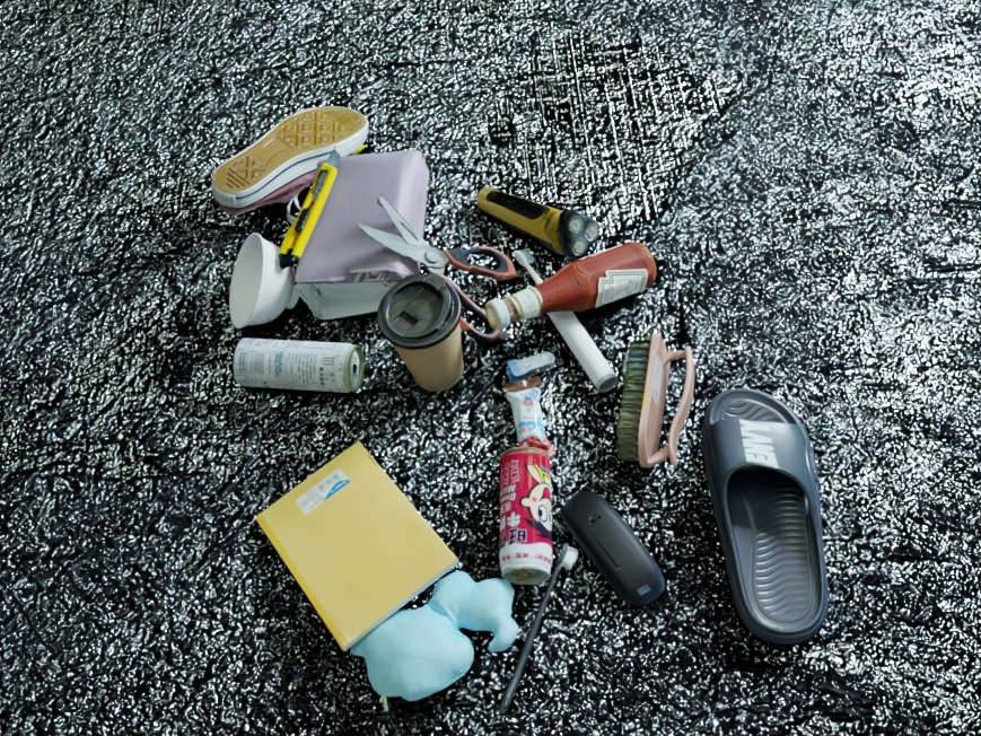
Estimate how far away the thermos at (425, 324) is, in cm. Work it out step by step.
Edges: (429, 273), (429, 391)
Physical span across the line of sight ~ 13.3 cm
Apparent span = 391 - 273 = 118 px
Focal length ~ 1040 px
Depth = focal length * physical span / apparent span = 1040 * 13.3 / 118 = 117.2 cm
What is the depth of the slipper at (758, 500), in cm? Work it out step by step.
Edges: (745, 387), (796, 643)
Physical span across the line of sight ~ 25.6 cm
Apparent span = sqrt((796 - 745)**2 + (643 - 387)**2) = 261 px
Depth = focal length * physical span / apparent span = 1040 * 25.6 / 261 = 102.0 cm
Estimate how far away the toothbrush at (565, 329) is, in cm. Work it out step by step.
Edges: (516, 250), (611, 388)
Physical span across the line of sight ~ 19.7 cm
Apparent span = sqrt((611 - 516)**2 + (388 - 250)**2) = 168 px
Depth = focal length * physical span / apparent span = 1040 * 19.7 / 168 = 122.0 cm
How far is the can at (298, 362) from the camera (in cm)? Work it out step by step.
Edges: (233, 362), (363, 368)
Physical span across the line of sight ~ 15.3 cm
Apparent span = sqrt((363 - 233)**2 + (368 - 362)**2) = 130 px
Depth = focal length * physical span / apparent span = 1040 * 15.3 / 130 = 122.4 cm
